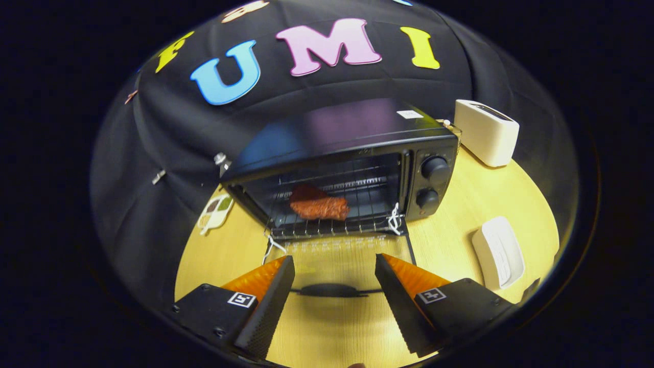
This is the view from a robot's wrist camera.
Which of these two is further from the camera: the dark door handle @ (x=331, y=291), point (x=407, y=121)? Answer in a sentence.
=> That's the dark door handle @ (x=331, y=291).
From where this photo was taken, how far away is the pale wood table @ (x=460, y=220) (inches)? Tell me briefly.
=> Roughly 9.6 inches from the viewpoint.
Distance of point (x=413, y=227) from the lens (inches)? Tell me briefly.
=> Roughly 10.5 inches.
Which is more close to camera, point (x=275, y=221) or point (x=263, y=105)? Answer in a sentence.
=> It looks like point (x=275, y=221) is nearer.
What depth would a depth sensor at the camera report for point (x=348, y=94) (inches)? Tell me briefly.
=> About 21.7 inches.
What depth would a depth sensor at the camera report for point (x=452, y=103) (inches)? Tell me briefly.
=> Approximately 21.7 inches.
